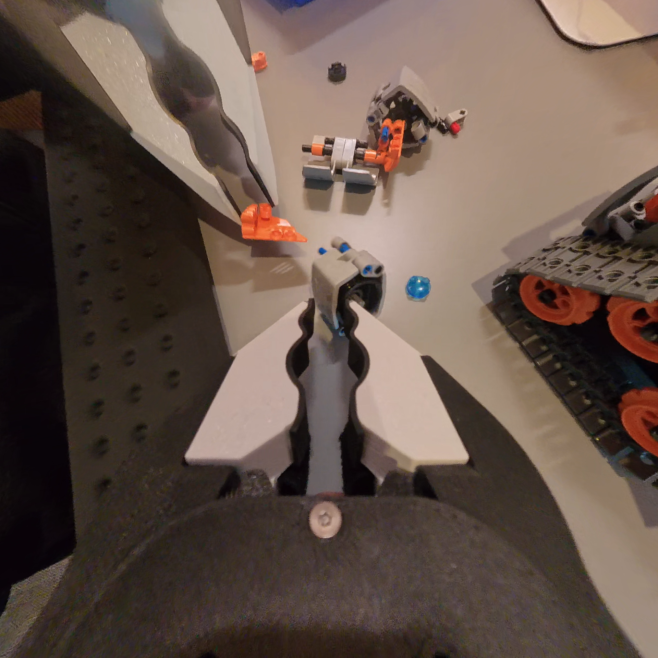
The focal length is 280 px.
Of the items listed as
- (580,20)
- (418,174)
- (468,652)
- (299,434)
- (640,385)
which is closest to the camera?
(468,652)

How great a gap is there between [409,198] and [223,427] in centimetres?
19.9

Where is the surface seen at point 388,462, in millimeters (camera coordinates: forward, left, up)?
(68, -15, -33)

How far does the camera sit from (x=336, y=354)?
175 millimetres

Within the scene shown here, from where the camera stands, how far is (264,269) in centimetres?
19.5

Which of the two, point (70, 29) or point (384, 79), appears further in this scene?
point (384, 79)

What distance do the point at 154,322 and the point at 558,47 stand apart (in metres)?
0.384

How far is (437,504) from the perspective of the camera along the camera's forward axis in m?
0.052

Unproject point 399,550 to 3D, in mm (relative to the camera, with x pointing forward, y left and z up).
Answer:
(46, -12, -37)

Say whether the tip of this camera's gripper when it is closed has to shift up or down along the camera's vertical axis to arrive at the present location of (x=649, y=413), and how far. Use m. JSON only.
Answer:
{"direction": "down", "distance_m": 0.056}

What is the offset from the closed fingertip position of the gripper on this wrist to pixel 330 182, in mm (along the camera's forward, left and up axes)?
(59, -1, 97)

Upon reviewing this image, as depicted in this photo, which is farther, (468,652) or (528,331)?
(528,331)

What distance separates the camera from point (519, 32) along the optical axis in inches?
9.43

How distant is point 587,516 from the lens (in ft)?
0.470

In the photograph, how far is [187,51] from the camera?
131mm

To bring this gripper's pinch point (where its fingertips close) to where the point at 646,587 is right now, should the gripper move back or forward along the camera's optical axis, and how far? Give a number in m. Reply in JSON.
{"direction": "back", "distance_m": 0.019}

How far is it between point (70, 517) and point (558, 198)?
390 millimetres

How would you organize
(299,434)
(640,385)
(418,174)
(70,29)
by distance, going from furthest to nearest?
(418,174) > (640,385) > (70,29) > (299,434)

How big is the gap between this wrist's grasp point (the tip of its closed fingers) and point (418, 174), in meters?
0.133

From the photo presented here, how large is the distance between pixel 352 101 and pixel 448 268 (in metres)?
0.168

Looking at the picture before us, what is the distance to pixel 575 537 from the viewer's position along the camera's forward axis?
0.141m

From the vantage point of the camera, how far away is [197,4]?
12.6 cm

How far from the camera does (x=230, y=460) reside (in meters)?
0.063

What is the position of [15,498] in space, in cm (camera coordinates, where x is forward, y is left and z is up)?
(14.7, 16.6, -9.0)

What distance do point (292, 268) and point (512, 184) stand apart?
0.559 feet

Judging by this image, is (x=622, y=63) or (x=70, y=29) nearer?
(x=70, y=29)
